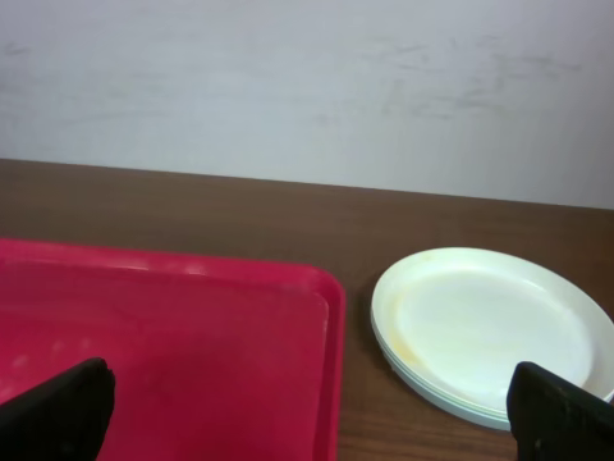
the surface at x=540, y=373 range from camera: 3.3 in
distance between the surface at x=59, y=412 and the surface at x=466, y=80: 22.5 in
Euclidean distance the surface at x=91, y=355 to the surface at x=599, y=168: 25.4 in
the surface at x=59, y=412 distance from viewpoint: 3.0 in
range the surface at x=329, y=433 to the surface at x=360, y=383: 2.4 in
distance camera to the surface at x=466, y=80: 21.1 in
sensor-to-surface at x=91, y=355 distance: 12.7 in
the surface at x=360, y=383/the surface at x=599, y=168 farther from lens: The surface at x=599, y=168
